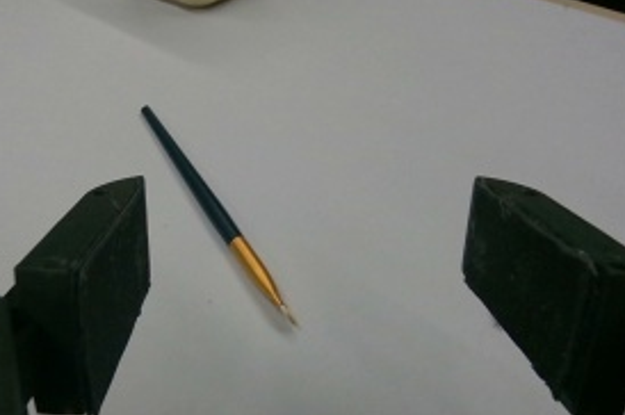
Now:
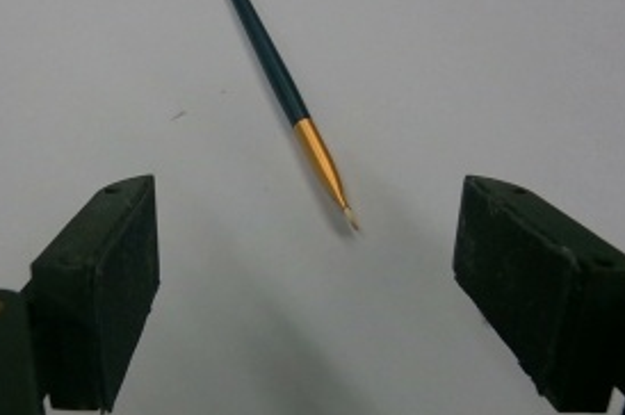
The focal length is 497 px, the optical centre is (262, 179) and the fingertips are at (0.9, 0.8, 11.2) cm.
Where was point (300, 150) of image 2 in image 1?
[235, 263]
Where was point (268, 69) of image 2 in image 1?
[201, 200]
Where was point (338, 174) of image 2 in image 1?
[272, 278]
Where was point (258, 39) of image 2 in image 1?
[192, 180]
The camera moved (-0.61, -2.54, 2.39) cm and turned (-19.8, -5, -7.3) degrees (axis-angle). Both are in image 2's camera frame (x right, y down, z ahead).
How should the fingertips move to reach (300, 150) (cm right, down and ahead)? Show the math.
Match in image 1: (235, 263)
Lens distortion: small
Corrected for the turn = (235, 263) rotated by (19.8, 5, 7.3) degrees = (279, 89)
Shift in y = 89 - 150 = -61 px
Pixels from centre = 89 - 179 = -90 px
Depth = (focal length × move down - pixels from centre × move ahead) / shift = (497 × (-2.54) - (-90) × 2.39) / (-61) = (-1262.38 - (-215.1)) / (-61) = -1047.28 / (-61) = 17.2 cm
Right of the camera = (x - centre x) × depth / focal length = (300 - 262) × 17.2 / 497 = 1.3 cm
Down from the camera = (y - centre y) × depth / focal length = (150 - 179) × 17.2 / 497 = -1.0 cm
Offset = (right, down, depth) - fingertips = (1.3, -1.0, 17.2) - (0.9, 0.8, 11.2) = (0.4, -1.8, 6.0) cm
Would closing now pinch that exact spot? no
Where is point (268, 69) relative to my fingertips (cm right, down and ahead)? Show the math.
Match in image 1: (201, 200)
Lens distortion: small
Corrected for the turn = (201, 200) rotated by (19.8, 5, 7.3) degrees = (252, 19)
Shift in y = 19 - 69 = -50 px
Pixels from centre = 19 - 179 = -160 px
Depth = (focal length × move down - pixels from centre × move ahead) / shift = (497 × (-2.54) - (-160) × 2.39) / (-50) = (-1262.38 - (-382.4)) / (-50) = -879.98 / (-50) = 17.6 cm
Right of the camera = (x - centre x) × depth / focal length = (268 - 262) × 17.6 / 497 = 0.2 cm
Down from the camera = (y - centre y) × depth / focal length = (69 - 179) × 17.6 / 497 = -3.9 cm
Offset = (right, down, depth) - fingertips = (0.2, -3.9, 17.6) - (0.9, 0.8, 11.2) = (-0.7, -4.7, 6.4) cm
Would closing now pinch that exact spot? no
